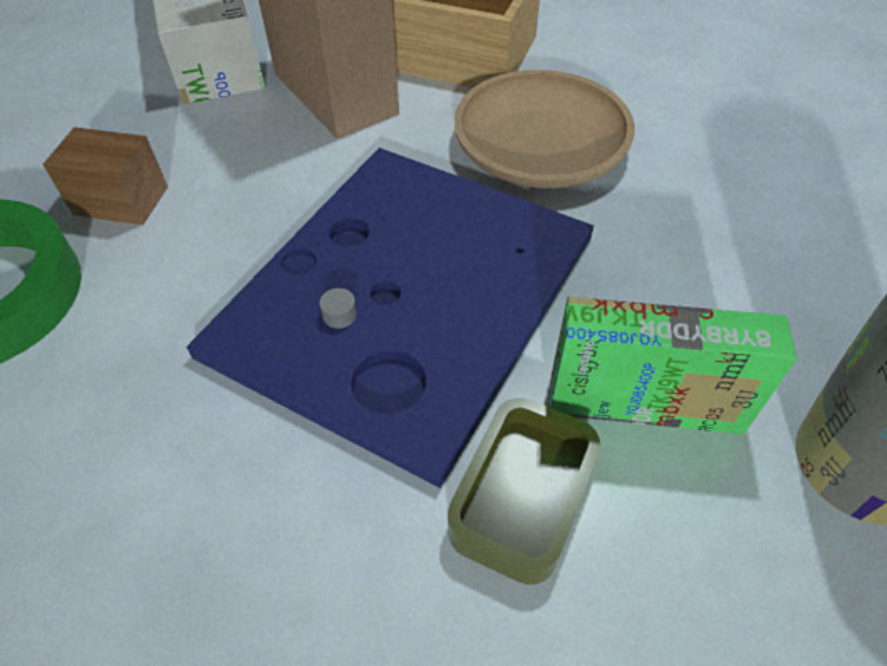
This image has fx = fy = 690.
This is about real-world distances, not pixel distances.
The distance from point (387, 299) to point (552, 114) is 19 centimeters.
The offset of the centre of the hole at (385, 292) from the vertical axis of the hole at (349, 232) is 5 centimeters.
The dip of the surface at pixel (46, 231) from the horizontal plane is 0 deg.
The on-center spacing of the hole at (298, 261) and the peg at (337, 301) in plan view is 5 centimeters.
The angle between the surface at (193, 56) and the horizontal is 90 deg.
